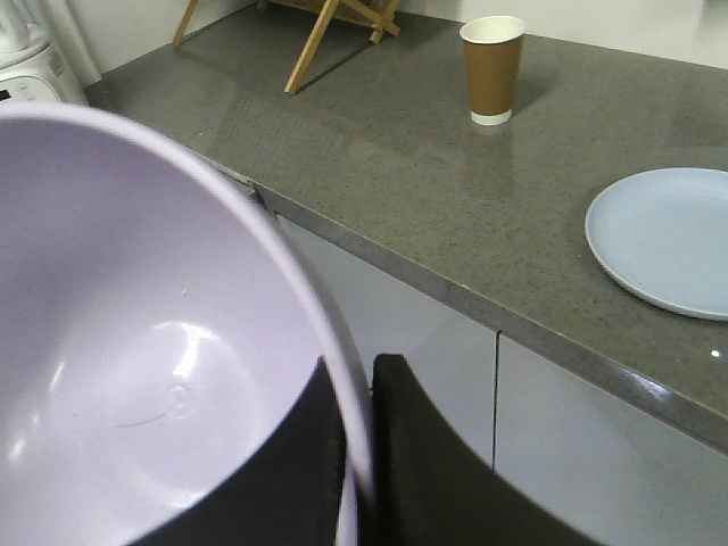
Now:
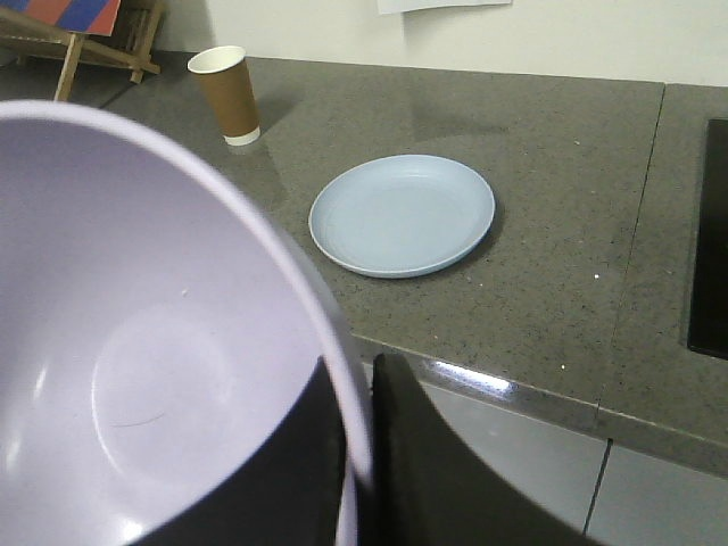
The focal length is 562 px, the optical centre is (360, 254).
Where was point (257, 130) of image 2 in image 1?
[509, 111]
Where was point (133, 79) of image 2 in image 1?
[373, 38]
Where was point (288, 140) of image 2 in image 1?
[544, 127]
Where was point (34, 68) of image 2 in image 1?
[272, 15]
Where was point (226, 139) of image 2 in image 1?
[473, 116]
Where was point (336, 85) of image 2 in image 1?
[599, 72]
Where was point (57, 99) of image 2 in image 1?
[308, 51]
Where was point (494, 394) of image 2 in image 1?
out of view
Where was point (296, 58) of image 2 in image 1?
[550, 36]
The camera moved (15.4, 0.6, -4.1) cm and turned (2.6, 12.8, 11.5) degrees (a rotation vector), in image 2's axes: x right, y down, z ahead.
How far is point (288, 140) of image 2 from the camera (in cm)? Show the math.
Match in image 1: (544, 127)
Lens distortion: small
Corrected for the turn = (544, 127) rotated by (-2.6, -12.8, -11.5) degrees = (387, 138)
Parallax in x = 387 - 288 = 99 px
Pixels from centre = 387 - 360 = 27 px
Depth = (focal length · move right - pixels from centre · move ahead) / parallax = (562 · 15.4 - 27 · (-4.1)) / 99 = (8654.8 - (-110.7)) / 99 = 8765.5 / 99 = 88.5 cm
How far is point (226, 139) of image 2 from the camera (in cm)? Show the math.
Match in image 1: (473, 116)
Lens distortion: small
Corrected for the turn = (473, 116) rotated by (-2.6, -12.8, -11.5) degrees = (320, 138)
Parallax in x = 320 - 226 = 94 px
Pixels from centre = 320 - 360 = -40 px
Depth = (focal length · move right - pixels from centre · move ahead) / parallax = (562 · 15.4 - (-40) · (-4.1)) / 94 = (8654.8 - 164) / 94 = 8490.8 / 94 = 90.3 cm
